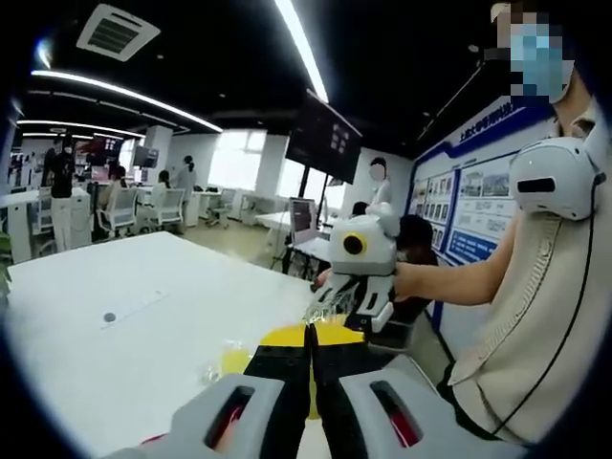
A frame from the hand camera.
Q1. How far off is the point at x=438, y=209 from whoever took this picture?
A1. Maybe 2.50 m.

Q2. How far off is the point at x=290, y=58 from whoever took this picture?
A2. Maybe 2.03 m.

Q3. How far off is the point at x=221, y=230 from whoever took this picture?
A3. Maybe 4.17 m.

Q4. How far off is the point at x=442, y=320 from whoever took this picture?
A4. Maybe 1.74 m.

